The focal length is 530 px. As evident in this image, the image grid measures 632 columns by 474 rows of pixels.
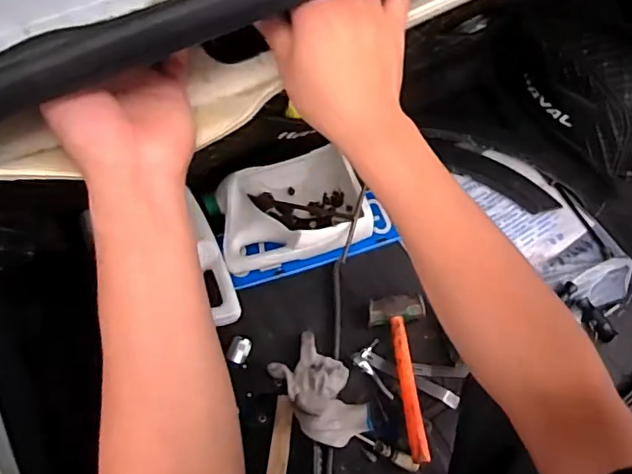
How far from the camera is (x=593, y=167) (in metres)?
1.11

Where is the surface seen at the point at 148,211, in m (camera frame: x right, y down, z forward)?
(-0.099, -0.013, 0.348)

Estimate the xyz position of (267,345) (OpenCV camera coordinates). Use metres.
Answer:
(-0.086, 0.205, 0.996)

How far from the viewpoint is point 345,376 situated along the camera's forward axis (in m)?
0.94

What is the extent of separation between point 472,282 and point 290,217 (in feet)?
2.68

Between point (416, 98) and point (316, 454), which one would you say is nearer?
point (316, 454)

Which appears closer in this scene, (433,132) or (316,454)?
(316,454)

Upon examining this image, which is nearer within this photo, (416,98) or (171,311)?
(171,311)

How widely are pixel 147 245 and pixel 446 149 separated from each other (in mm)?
989

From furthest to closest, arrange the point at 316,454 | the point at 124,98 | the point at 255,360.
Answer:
1. the point at 255,360
2. the point at 316,454
3. the point at 124,98

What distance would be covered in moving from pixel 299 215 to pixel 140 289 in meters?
0.81

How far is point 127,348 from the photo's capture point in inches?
13.45

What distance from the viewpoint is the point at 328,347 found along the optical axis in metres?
1.00

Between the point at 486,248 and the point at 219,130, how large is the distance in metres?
0.20

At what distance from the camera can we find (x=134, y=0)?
349 mm

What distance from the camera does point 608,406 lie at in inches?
11.80

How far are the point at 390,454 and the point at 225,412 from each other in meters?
0.63

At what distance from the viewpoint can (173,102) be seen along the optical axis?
388mm

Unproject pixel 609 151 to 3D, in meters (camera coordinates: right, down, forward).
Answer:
(0.617, -0.179, 1.063)

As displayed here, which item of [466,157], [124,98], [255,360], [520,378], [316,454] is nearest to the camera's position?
[520,378]

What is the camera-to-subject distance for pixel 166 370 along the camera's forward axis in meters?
0.33

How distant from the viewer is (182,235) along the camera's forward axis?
1.173 ft

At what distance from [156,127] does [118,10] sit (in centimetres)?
6.6
